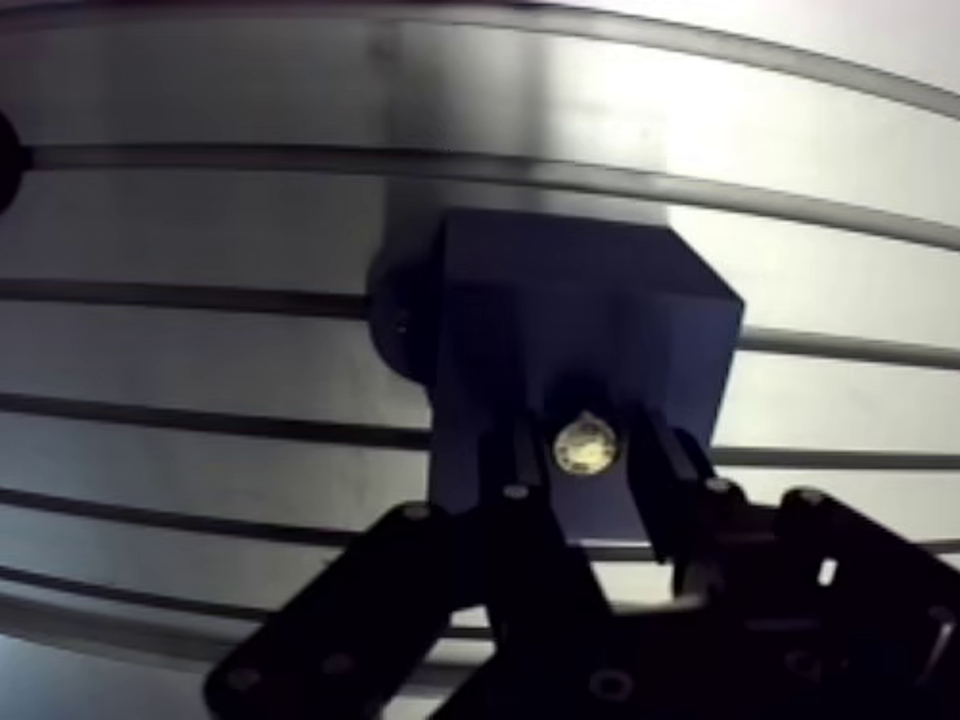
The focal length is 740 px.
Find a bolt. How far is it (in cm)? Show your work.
Location: (587, 445)
Opposite edges: (561, 471), (609, 424)
Apparent span = √((609 − 561)² + (471 − 424)²) = 67 px
Physical span ≈ 1.6 cm
Distance from the camera = focal length × physical span ÷ apparent span = 740 × 1.6 ÷ 67 = 17.7 cm
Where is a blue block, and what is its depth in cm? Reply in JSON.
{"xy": [577, 326], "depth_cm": 17.2}
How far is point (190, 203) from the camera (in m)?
0.229
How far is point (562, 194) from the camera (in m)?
0.229
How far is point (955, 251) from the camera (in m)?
0.234
